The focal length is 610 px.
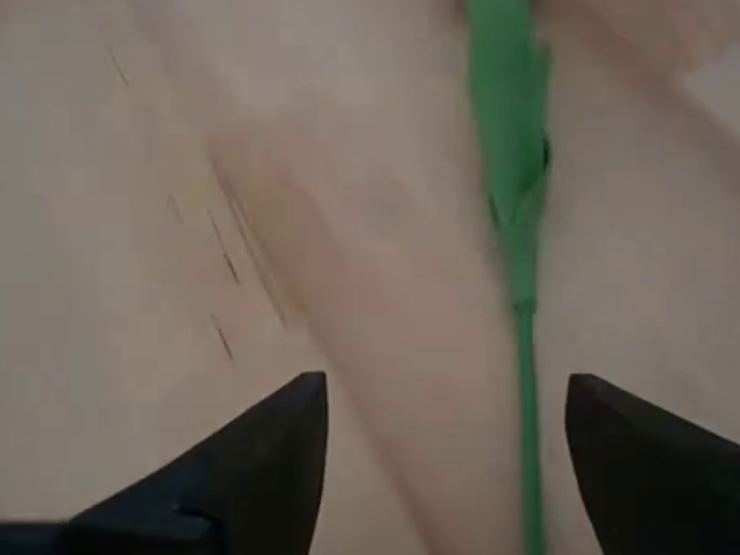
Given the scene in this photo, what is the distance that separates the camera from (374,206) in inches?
6.99

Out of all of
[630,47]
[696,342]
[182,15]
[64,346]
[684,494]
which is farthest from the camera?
[182,15]

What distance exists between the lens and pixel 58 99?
0.698 feet

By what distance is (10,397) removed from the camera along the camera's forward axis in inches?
6.41

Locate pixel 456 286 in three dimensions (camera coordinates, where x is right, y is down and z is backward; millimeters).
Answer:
(24, 3, -162)

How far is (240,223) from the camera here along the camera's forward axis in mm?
180

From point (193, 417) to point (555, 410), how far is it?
0.296 feet

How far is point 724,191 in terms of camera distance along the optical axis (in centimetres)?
16.5

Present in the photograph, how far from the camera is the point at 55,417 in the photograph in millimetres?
159

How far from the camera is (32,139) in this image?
206 millimetres

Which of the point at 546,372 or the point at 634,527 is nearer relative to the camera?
the point at 634,527

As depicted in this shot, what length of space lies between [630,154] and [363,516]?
0.13 metres

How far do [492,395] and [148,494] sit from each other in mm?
100

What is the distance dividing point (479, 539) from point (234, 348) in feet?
0.26

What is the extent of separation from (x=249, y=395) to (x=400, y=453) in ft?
0.14

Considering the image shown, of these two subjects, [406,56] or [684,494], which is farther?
[406,56]

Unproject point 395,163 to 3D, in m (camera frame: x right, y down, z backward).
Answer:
(0.008, -0.034, -0.184)

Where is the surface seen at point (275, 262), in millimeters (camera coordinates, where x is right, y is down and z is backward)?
(-26, -4, -173)

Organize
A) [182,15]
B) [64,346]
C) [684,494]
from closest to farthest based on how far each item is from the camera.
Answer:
[684,494]
[64,346]
[182,15]

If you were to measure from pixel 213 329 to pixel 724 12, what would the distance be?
193mm

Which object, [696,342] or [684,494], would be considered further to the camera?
[696,342]

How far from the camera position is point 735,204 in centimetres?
16.3

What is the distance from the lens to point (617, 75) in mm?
190
